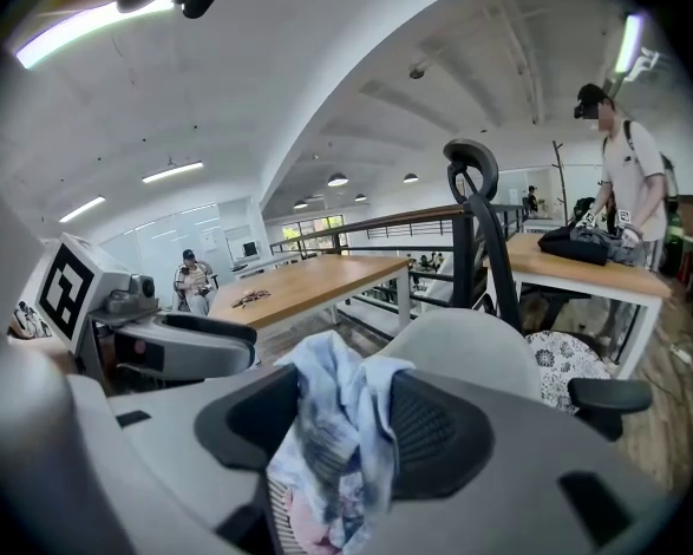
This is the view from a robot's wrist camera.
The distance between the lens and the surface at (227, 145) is 2981 millimetres.
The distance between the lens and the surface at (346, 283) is 716 millimetres.
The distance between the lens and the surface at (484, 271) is 1202 millimetres.
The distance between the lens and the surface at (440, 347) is 299 millimetres.
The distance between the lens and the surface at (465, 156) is 349 millimetres.
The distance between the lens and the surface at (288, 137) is 1863 millimetres.
